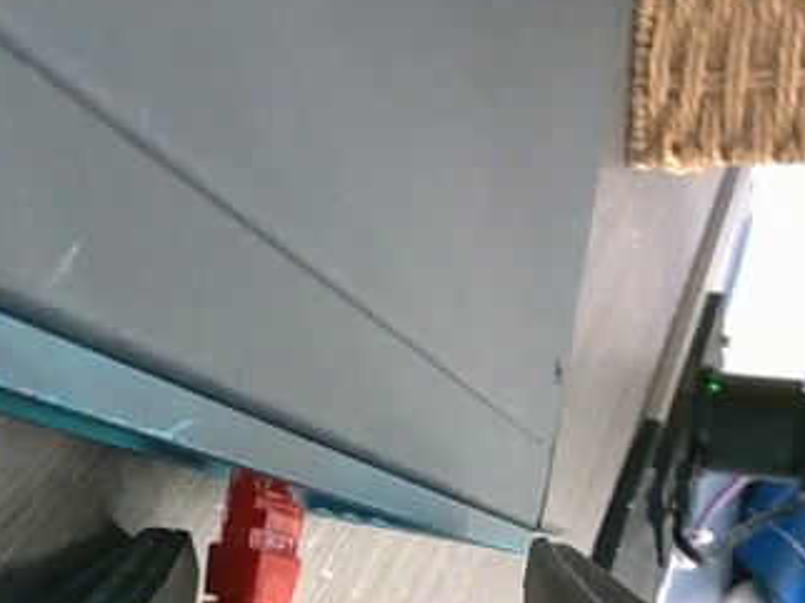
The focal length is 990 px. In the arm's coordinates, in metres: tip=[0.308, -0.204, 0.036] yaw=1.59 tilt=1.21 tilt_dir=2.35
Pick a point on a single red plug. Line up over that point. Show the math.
Single red plug: at (248, 559)
Spot straight below the gripper: (195, 528)
Gap right in the picture: about -0.015 m (measured parallel to the ground, though from here the point appears right of the landing spot)
Gap up in the picture: about 0.002 m
Picture right, in the arm's axes = (cos(yaw), sin(yaw)) = (cos(1.59), sin(1.59)) = (-0.019, 1.000)
Picture up, in the arm's axes = (-sin(yaw), cos(yaw)) = (-1.000, -0.019)
Move = gap right * picture right + gap up * picture up = -0.015 * (-0.019, 1.000) + 0.002 * (-1.000, -0.019) = (-0.002, -0.015) m
Target = tip + move = (0.308, -0.204) + (-0.002, -0.015) = (0.306, -0.219) m
Distance to move = sqrt((-0.002)^2 + (-0.015)^2) = 0.015 m
Lined up before the move (within 0.02 m)? 0.015 < 0.02, so yes
